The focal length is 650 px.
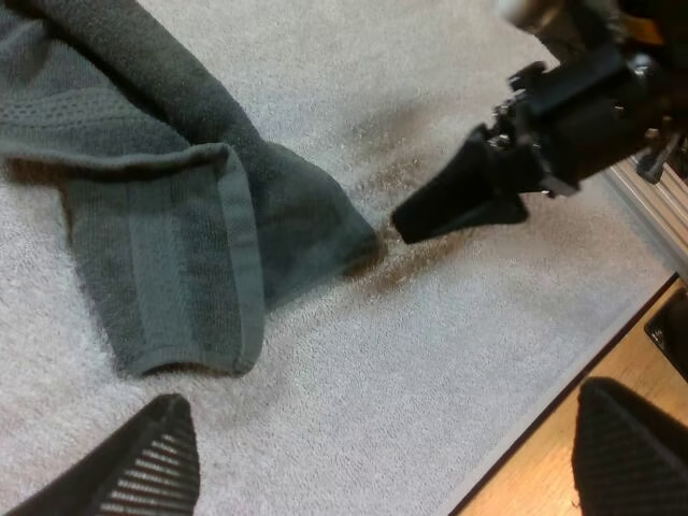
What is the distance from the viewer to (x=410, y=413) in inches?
15.45

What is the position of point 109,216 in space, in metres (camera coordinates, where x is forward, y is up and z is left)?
(0.370, 0.030, 0.140)

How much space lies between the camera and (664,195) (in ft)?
1.93

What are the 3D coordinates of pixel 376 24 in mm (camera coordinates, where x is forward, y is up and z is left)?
(559, 209, -16)

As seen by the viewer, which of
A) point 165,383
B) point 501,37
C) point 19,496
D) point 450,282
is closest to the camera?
point 19,496

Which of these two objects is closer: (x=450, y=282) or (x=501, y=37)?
(x=450, y=282)

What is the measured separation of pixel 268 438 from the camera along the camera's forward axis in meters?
0.35

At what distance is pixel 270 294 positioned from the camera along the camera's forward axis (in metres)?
0.39

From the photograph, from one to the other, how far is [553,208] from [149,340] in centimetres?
34.4

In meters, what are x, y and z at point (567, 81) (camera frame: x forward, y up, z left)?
(0.317, 0.091, -0.100)

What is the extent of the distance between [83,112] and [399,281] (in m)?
0.22

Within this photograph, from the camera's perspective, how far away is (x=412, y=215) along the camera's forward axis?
373 mm

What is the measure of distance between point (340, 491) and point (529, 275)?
0.744 ft

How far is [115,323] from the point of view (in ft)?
1.13

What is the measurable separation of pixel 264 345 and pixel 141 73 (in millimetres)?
182

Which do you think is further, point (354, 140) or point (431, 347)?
point (354, 140)

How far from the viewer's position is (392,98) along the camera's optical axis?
52.2cm

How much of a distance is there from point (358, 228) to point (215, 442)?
0.17 m

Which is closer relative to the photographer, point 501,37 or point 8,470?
point 8,470

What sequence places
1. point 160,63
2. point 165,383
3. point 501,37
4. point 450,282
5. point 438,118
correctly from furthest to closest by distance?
1. point 501,37
2. point 438,118
3. point 450,282
4. point 160,63
5. point 165,383

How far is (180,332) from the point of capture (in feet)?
1.16

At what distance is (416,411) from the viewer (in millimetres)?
395

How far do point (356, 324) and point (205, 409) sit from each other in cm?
10.8
